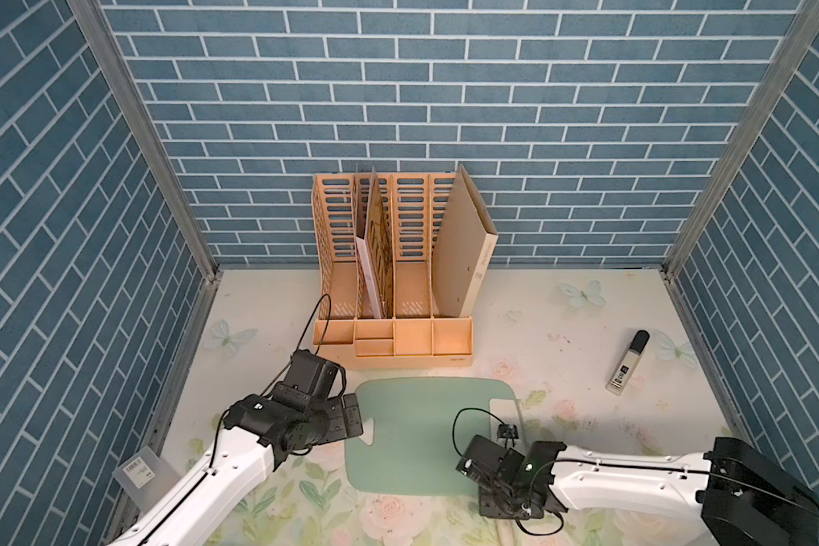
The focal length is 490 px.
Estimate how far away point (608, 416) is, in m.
0.980
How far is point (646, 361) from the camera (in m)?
1.065
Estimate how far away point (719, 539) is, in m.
0.453
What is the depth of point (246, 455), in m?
0.519
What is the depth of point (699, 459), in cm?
49.2
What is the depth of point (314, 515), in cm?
85.1
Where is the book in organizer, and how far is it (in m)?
(373, 250), 0.911 m
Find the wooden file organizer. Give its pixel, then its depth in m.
(376, 273), 0.952 m
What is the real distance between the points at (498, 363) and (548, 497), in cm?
46.7
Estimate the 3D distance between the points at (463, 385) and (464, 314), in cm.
14.8
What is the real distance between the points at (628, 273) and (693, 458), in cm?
81.6
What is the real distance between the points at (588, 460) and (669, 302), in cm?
74.9
